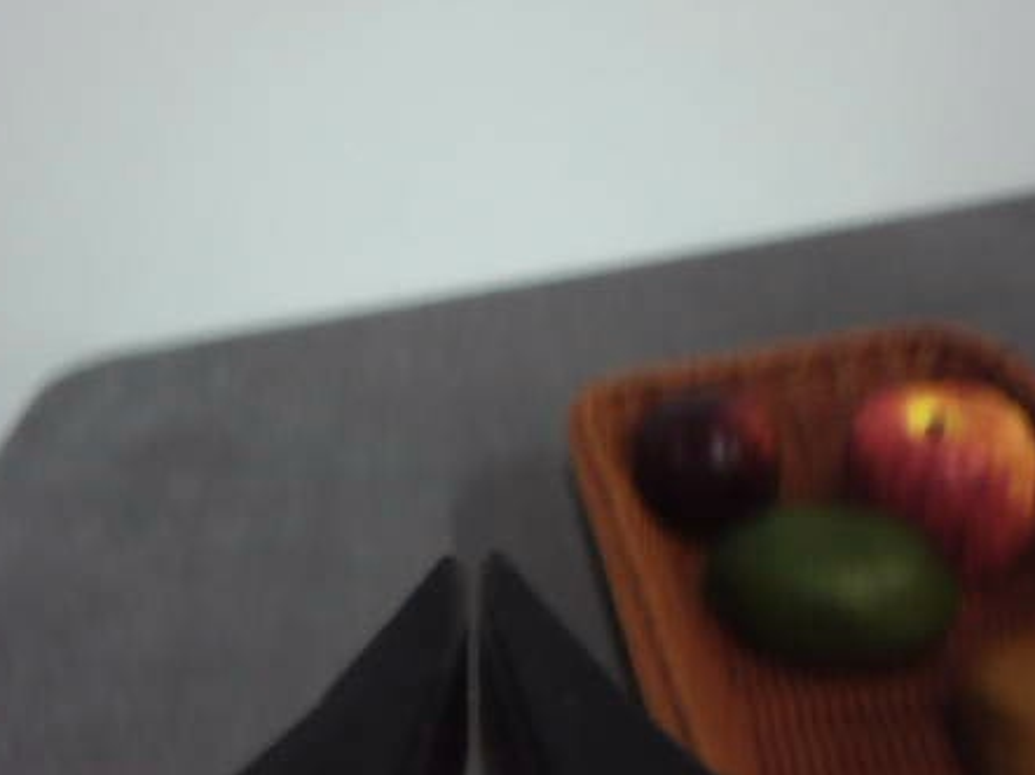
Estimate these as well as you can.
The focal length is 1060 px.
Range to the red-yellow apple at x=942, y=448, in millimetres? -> 385 mm
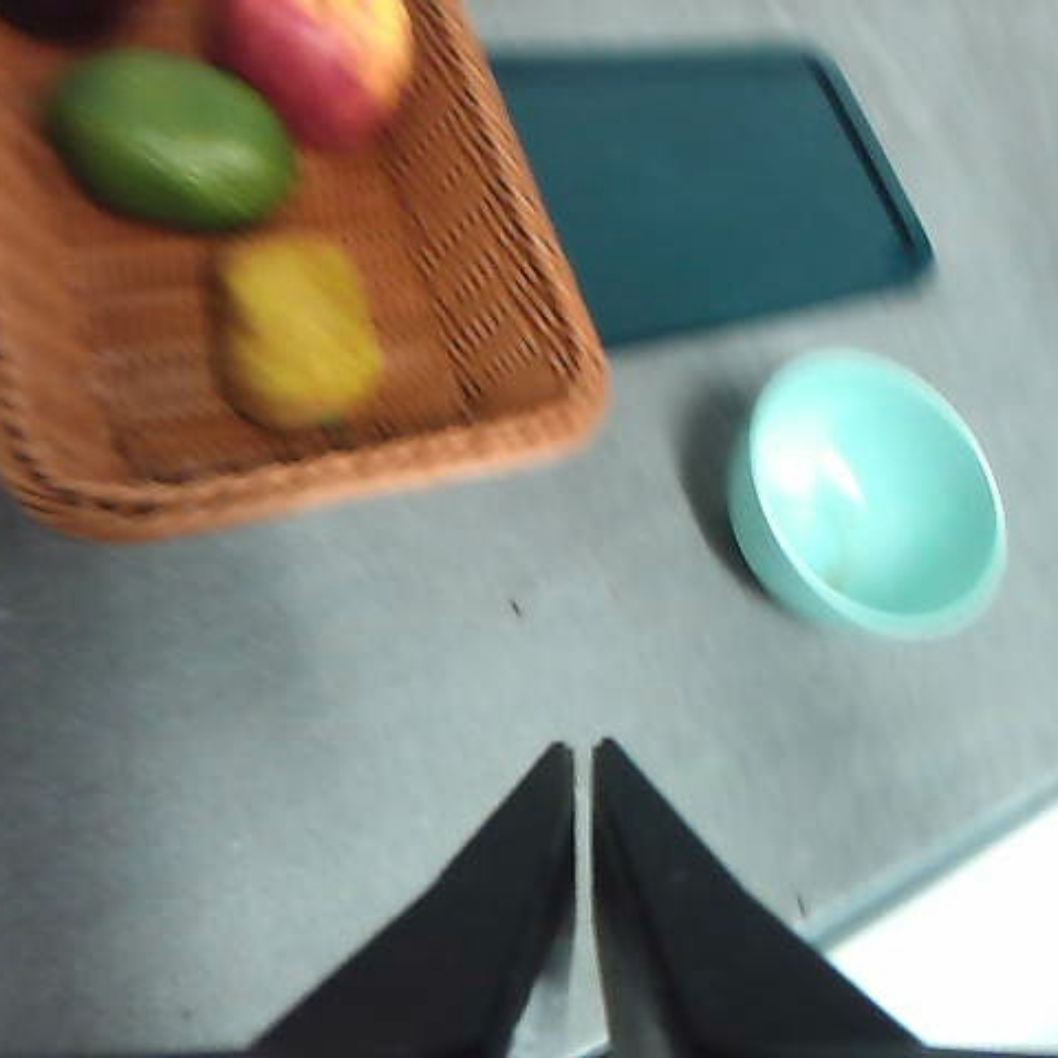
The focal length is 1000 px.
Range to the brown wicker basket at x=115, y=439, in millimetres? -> 340 mm
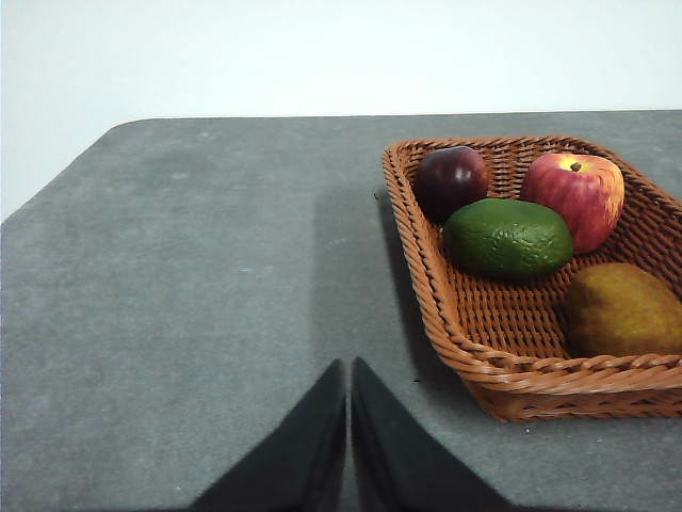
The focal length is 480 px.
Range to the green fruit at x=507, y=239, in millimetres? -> 309 mm
